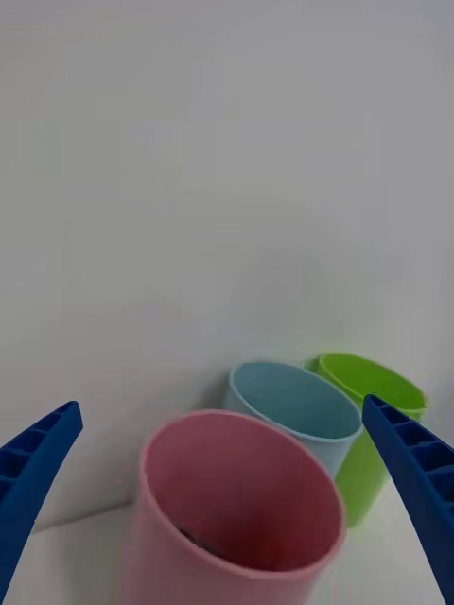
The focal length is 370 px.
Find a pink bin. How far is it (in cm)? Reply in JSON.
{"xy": [237, 515], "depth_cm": 39.8}
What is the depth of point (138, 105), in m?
0.322
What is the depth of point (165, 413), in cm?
46.9
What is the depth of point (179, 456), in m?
0.358
